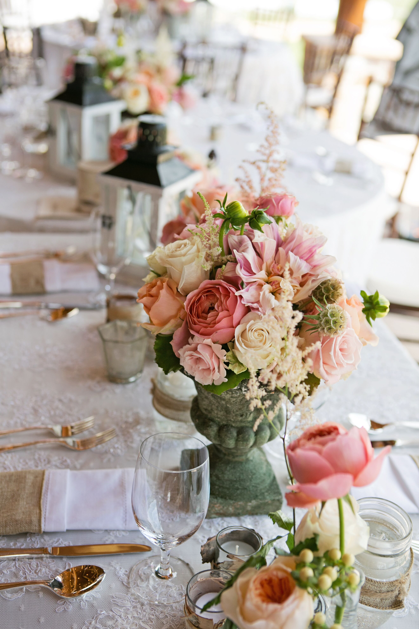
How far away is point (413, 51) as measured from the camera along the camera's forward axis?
388 centimetres

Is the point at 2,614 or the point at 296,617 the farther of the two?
the point at 2,614

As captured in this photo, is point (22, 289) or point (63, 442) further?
point (22, 289)

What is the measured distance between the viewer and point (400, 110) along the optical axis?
3666 millimetres

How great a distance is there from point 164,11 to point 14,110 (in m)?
2.60

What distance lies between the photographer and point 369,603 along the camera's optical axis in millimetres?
669

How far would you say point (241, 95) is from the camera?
15.1ft

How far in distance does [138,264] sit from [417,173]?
186 inches

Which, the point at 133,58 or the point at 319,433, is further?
the point at 133,58

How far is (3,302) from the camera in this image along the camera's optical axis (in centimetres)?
134

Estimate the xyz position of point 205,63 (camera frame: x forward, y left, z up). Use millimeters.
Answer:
(3947, 27, 1842)

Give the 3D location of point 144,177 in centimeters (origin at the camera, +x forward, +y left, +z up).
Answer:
(134, 16, 34)

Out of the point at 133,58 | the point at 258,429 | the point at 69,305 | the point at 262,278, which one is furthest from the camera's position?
the point at 133,58

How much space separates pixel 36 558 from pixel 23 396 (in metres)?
0.38

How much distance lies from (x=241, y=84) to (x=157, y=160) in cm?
353

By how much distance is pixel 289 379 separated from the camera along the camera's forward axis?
0.54 m

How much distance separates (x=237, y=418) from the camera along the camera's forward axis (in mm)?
780

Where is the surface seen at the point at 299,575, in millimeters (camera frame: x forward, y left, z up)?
(453, -76, -220)

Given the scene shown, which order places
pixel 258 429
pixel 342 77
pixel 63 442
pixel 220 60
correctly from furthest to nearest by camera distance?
pixel 342 77 → pixel 220 60 → pixel 63 442 → pixel 258 429

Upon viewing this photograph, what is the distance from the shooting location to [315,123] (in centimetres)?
405

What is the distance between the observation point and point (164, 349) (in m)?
0.73

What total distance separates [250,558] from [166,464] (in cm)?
25

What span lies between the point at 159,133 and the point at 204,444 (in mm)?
887
